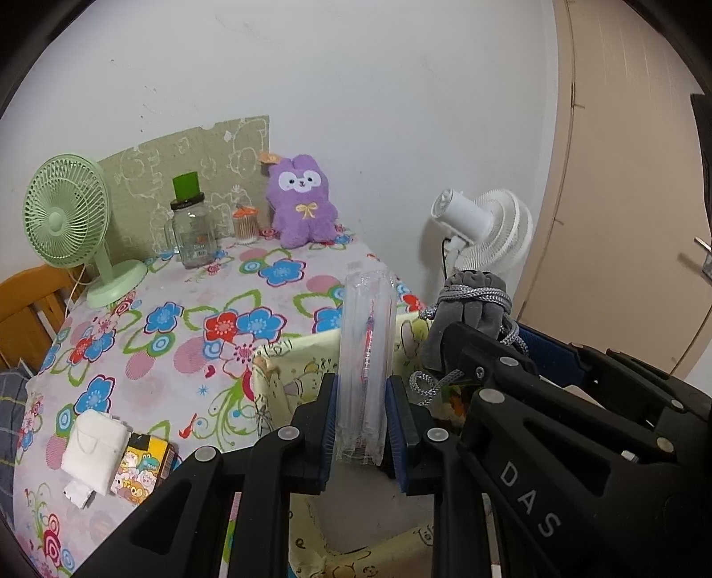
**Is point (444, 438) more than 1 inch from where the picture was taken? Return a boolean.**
true

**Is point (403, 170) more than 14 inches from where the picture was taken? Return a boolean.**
true

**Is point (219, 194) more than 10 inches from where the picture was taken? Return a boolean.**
true

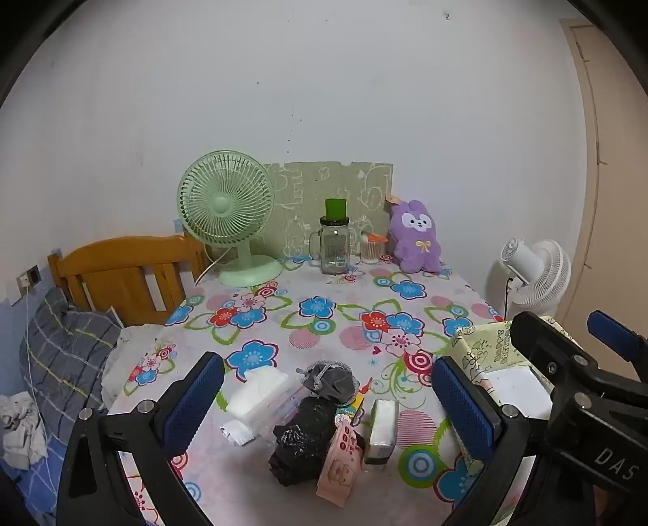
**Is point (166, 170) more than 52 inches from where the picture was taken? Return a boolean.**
false

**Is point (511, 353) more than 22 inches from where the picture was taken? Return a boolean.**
false

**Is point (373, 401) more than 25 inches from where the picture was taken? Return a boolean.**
false

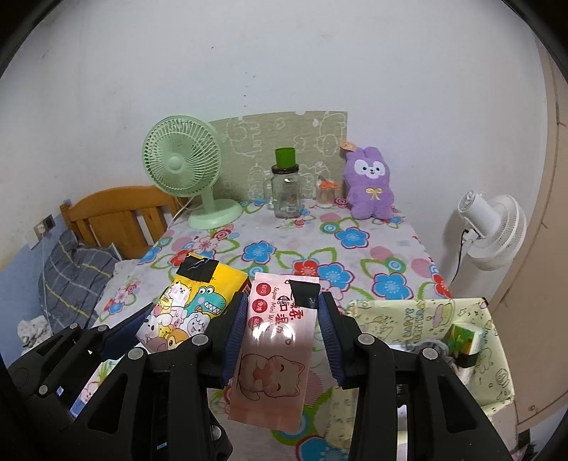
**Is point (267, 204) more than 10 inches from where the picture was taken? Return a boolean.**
true

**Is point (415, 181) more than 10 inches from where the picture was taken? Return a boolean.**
true

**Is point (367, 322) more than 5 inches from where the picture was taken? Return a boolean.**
true

